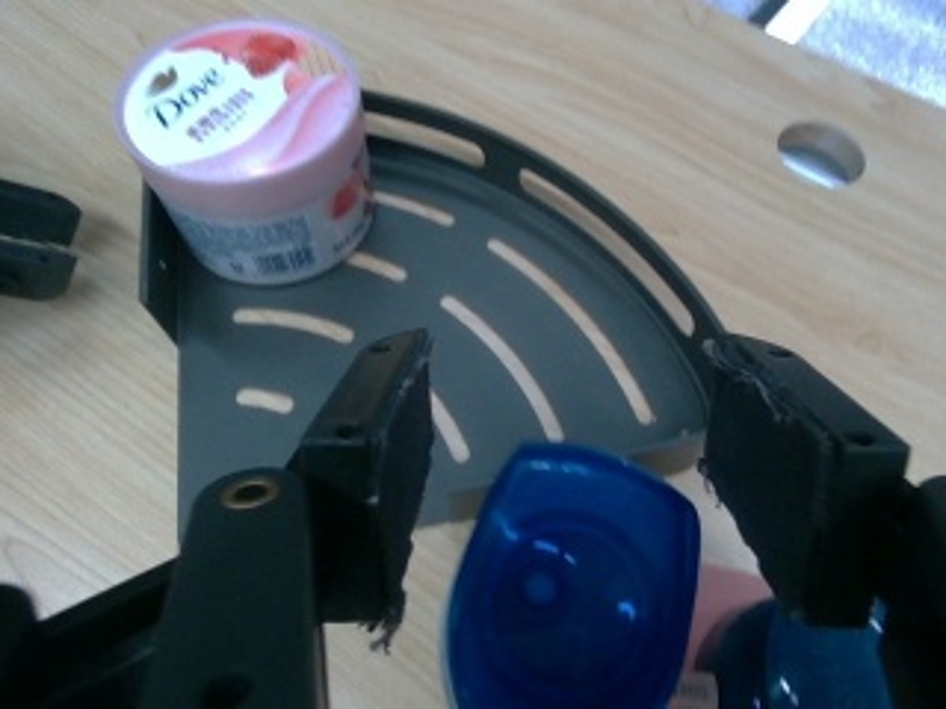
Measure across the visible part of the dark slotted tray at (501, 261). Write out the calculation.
Real span ≈ 21.7 cm
Edge pixels: (178, 347), (670, 261)
Span in pixels = √((670 - 178)² + (347 - 261)²) = 499 px
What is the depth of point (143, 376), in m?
0.275
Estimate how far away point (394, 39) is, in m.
0.389
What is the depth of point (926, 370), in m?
0.299
